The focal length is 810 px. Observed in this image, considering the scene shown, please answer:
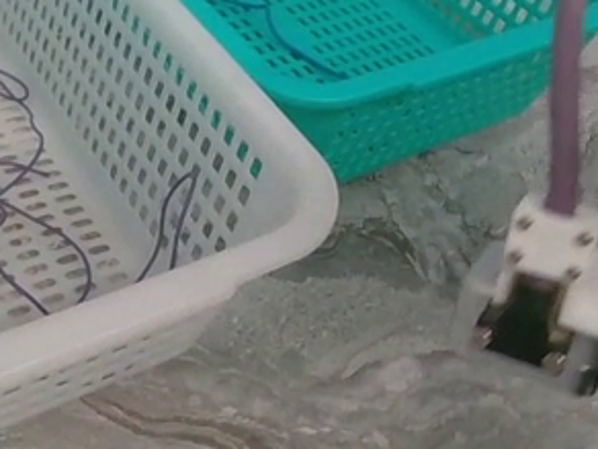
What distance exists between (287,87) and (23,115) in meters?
0.175

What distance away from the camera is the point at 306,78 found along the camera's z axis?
50.8cm

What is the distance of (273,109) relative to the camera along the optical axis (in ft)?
1.026

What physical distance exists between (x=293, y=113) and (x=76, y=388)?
0.145 m

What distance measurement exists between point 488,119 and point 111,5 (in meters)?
0.233

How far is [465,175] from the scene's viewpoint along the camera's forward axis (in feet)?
1.584

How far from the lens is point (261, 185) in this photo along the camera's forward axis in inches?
12.19

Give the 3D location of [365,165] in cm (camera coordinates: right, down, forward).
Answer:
(3.5, -3.2, 43.8)

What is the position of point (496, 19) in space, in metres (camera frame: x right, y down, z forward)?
(0.125, -0.131, 0.528)

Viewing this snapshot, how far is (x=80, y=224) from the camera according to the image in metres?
0.384

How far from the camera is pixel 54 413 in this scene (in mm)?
319

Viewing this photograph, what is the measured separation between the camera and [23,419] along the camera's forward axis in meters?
0.301

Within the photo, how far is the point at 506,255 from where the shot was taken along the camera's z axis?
0.203 meters

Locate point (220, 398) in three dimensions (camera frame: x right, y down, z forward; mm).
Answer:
(-34, 74, 341)

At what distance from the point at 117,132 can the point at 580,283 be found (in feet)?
0.812

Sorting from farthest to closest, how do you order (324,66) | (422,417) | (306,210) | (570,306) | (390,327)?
1. (324,66)
2. (390,327)
3. (422,417)
4. (306,210)
5. (570,306)

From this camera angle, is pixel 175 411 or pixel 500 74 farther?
pixel 500 74

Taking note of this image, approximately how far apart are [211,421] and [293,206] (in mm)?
105

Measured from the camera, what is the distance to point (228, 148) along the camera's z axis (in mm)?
323

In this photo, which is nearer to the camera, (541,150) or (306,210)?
(306,210)

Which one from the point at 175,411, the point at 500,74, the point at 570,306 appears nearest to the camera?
the point at 570,306

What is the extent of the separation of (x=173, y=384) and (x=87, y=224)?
0.095m

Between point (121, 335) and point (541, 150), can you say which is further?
point (541, 150)
